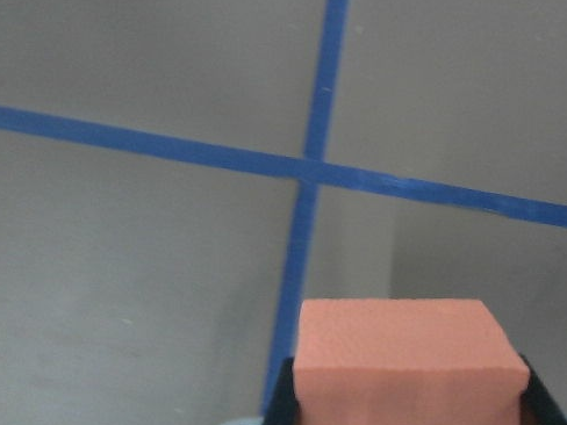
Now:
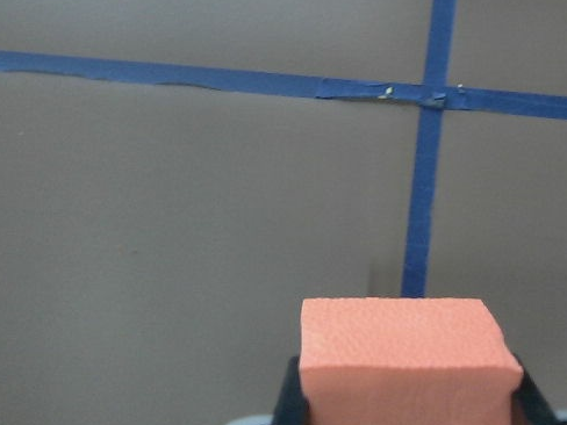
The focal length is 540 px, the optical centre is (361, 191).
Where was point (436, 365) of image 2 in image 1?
moved
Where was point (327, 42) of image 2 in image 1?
out of view
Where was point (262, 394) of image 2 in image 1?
out of view
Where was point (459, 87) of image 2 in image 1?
out of view
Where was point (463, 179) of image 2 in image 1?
out of view
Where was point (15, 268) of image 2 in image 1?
out of view
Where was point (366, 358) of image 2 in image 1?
moved
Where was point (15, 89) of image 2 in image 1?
out of view
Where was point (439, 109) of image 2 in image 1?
out of view
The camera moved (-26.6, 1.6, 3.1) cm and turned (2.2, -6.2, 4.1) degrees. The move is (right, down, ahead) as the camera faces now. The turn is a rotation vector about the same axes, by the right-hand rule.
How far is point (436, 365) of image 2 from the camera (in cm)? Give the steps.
Match in image 1: it moved, so can't triangulate
Depth ≈ 12.4 cm
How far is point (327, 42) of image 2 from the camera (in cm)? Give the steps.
Match in image 1: out of view, so can't triangulate
Depth ≈ 23.7 cm
